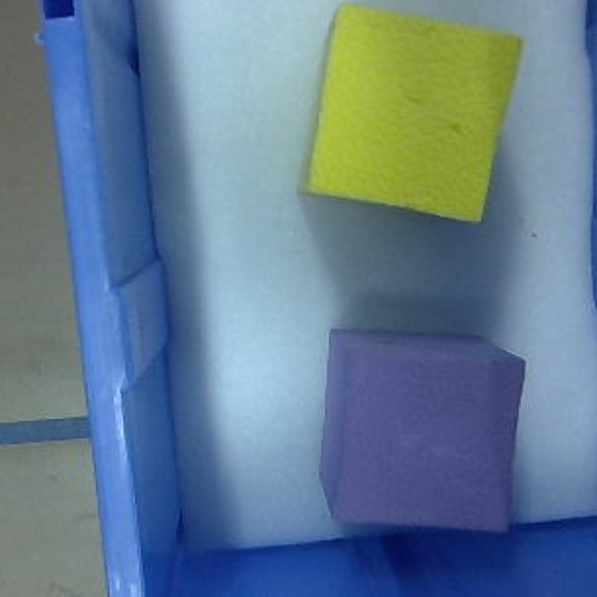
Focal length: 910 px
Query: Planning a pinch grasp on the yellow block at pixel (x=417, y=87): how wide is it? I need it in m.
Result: 0.057 m
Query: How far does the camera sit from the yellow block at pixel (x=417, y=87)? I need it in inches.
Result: 11.4 in
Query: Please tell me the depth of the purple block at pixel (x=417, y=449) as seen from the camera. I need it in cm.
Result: 30.7 cm
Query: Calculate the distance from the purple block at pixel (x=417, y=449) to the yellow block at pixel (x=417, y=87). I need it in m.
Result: 0.119 m
